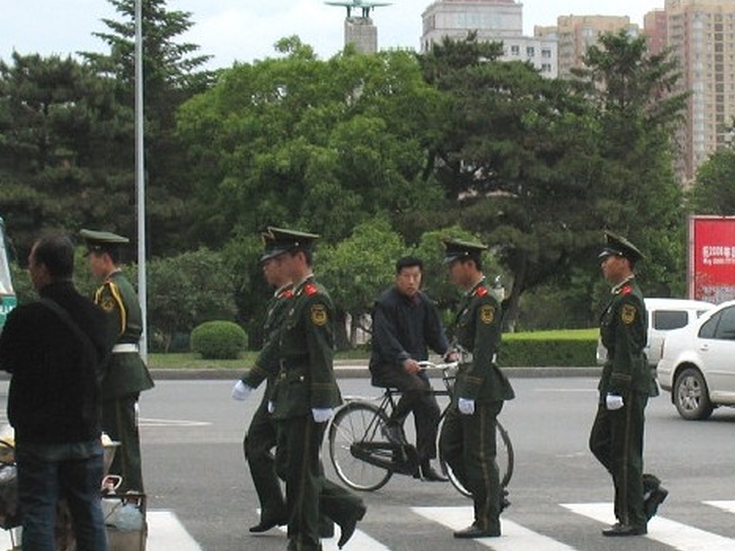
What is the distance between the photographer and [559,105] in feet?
203

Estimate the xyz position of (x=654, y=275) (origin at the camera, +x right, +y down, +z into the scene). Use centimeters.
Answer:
(1098, 0, 6686)

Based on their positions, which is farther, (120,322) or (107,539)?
(120,322)

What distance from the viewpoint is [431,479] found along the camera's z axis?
44.4 feet

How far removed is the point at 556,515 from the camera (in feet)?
38.8

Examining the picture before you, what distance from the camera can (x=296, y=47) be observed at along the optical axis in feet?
207

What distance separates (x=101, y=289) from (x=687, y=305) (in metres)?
24.9

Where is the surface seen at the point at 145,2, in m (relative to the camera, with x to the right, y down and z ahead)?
(-8.46, -10.43, 67.79)

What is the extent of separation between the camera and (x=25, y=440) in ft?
26.0

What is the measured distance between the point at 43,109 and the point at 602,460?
5128 centimetres

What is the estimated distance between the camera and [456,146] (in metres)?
62.3

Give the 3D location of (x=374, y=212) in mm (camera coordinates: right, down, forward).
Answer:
(248, -2176, 60961)

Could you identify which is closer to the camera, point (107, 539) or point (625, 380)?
point (107, 539)

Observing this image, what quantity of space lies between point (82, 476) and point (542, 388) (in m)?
21.1

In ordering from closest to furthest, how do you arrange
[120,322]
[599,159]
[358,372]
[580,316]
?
[120,322] → [358,372] → [599,159] → [580,316]

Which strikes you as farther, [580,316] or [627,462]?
[580,316]

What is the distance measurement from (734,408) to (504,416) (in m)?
4.06

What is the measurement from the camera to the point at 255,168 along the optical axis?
195 feet

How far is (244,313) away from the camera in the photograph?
6312 cm

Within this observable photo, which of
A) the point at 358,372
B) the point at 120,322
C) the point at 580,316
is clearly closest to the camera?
the point at 120,322

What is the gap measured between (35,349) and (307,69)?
5356 centimetres

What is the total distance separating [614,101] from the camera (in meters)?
69.1

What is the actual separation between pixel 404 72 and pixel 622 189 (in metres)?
8.69
